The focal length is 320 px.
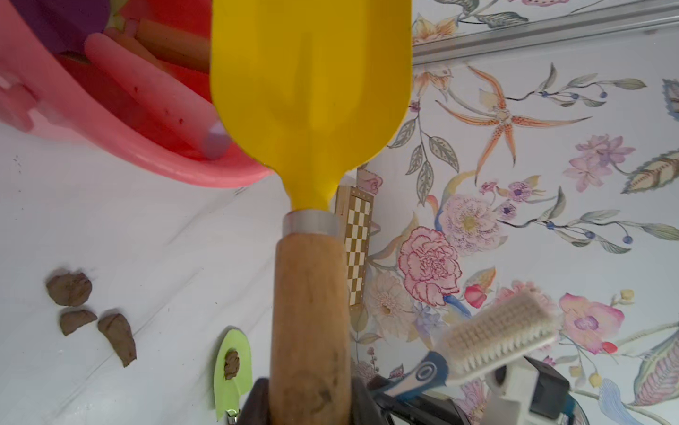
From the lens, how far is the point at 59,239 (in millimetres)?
226

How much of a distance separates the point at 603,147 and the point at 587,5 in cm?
21.8

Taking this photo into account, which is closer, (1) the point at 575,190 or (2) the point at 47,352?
(2) the point at 47,352

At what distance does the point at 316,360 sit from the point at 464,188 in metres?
0.672

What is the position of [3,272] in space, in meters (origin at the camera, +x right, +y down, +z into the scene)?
(-0.234, 0.039, 0.198)

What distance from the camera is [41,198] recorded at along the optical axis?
0.704 ft

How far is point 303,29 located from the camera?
0.105 meters

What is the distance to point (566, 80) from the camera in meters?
0.614

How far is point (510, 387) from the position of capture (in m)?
0.248

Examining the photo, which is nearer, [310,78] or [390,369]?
[310,78]

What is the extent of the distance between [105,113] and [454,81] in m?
0.709

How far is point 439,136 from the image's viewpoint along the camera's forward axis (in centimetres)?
71.0

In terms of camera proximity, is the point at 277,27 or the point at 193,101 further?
the point at 193,101

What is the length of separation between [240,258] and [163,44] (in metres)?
0.249

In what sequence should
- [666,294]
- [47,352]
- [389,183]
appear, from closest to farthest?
[47,352], [666,294], [389,183]

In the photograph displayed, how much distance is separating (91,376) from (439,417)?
0.299 metres

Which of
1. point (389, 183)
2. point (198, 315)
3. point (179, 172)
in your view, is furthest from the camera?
point (389, 183)

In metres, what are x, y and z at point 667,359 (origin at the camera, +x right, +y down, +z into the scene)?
(0.517, 0.219, 0.556)

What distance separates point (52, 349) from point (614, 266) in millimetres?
774

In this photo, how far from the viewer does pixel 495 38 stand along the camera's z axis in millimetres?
638

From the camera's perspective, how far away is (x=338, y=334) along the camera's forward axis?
3.07 inches

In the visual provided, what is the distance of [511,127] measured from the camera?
0.651 m

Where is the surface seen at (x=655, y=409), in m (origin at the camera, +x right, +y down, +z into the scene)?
(0.505, 0.298, 0.562)
